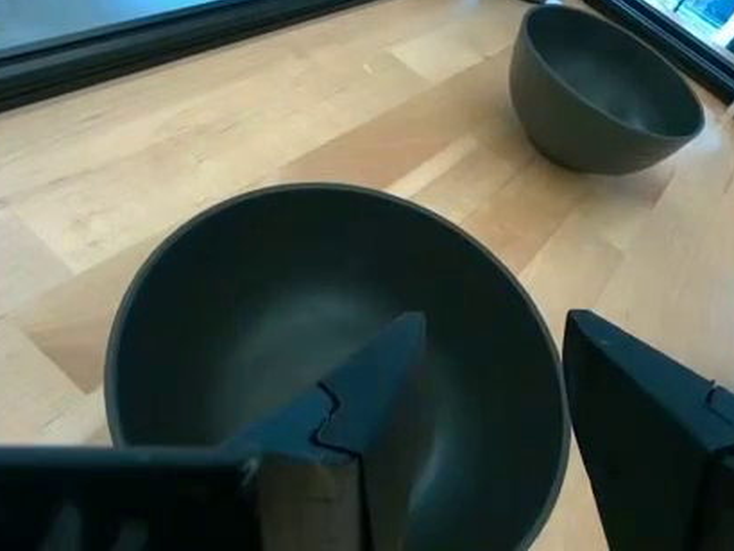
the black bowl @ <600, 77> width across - 5 inches
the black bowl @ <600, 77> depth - 19 inches
